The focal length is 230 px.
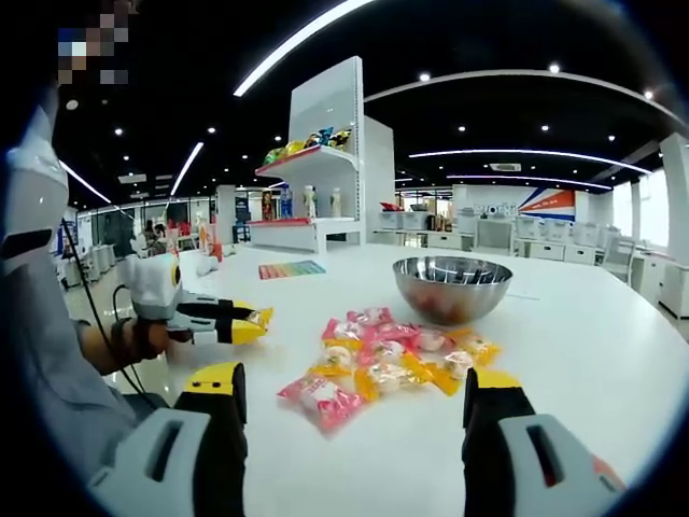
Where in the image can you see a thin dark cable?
(96, 315)

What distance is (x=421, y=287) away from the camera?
287 mm

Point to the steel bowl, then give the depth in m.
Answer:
(452, 290), 0.261 m

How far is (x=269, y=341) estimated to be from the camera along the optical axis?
29.8 cm

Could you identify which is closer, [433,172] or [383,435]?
[383,435]

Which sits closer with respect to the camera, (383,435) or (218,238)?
(383,435)

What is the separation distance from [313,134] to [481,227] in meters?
1.835

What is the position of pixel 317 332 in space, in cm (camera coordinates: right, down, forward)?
(-5.7, 11.1, 33.1)

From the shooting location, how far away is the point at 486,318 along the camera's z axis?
342 mm

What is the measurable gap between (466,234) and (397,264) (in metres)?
2.136

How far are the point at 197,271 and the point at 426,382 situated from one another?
2.601ft

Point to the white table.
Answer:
(603, 345)

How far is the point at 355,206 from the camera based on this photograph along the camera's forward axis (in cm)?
128.9

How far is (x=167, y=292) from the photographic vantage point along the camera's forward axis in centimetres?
19.3

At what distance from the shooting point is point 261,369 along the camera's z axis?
231 millimetres

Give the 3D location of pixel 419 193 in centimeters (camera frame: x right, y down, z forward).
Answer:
(178.3, -183.2, 590.2)

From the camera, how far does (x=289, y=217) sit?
4.167ft

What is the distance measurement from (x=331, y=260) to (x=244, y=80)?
244.4cm

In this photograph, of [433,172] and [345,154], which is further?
[433,172]

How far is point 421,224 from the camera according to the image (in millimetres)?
2628
